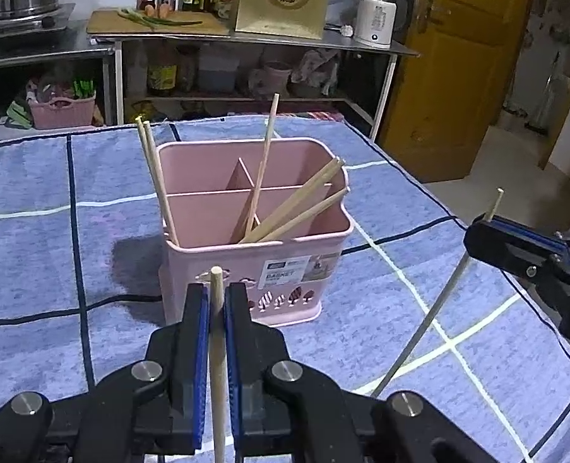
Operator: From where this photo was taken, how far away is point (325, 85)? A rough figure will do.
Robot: Approximately 166 centimeters
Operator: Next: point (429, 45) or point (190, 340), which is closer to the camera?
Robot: Point (190, 340)
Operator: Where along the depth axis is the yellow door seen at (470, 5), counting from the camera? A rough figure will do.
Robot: Approximately 139 centimeters
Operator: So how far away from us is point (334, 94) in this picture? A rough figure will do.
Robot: Approximately 170 centimeters
